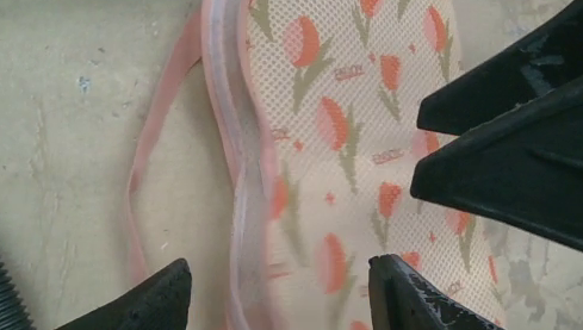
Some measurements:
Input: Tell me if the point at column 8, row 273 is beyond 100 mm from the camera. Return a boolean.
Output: True
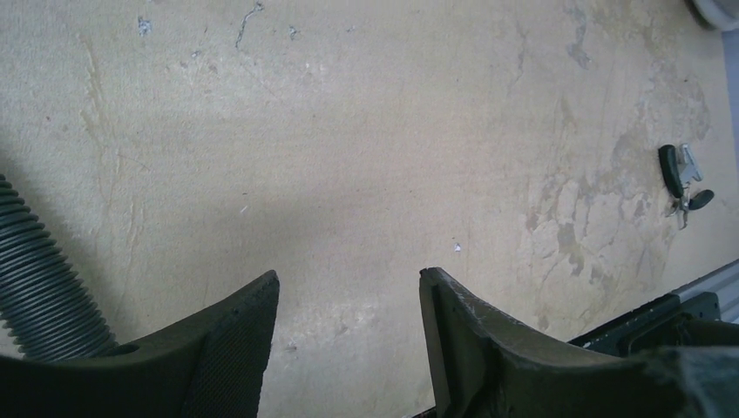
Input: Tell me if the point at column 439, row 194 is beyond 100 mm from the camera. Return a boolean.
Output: True
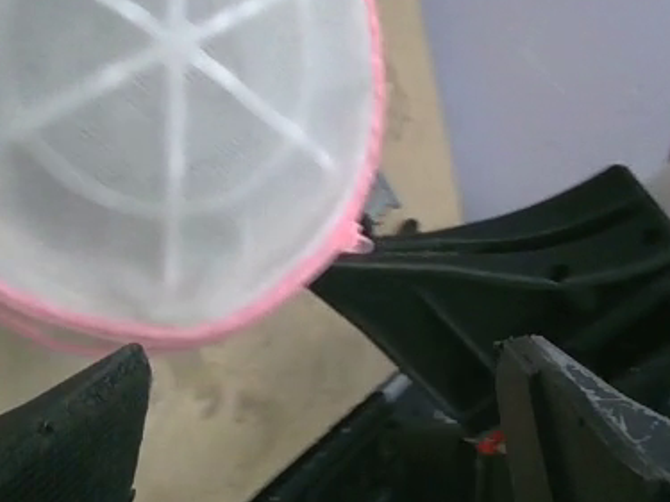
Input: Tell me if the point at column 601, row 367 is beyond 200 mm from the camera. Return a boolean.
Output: True
